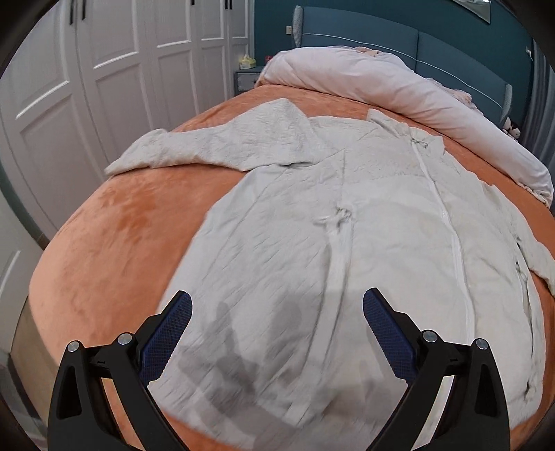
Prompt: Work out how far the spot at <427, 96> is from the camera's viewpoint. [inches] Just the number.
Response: 21.7

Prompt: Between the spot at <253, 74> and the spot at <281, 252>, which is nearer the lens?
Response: spot at <281, 252>

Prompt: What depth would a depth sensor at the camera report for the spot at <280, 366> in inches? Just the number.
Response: 5.1

